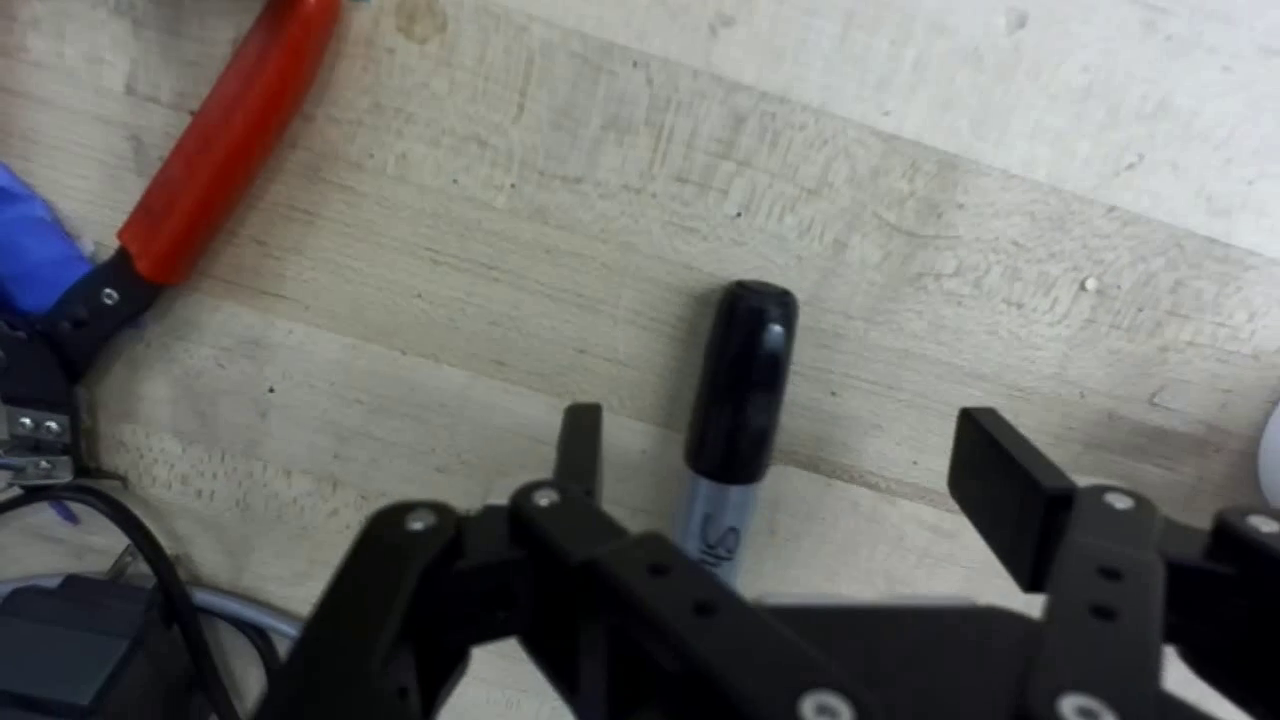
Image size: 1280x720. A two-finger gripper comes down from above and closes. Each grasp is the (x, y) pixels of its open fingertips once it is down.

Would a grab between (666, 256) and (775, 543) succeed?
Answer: No

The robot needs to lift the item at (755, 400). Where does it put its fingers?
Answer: [[651, 404], [813, 421]]

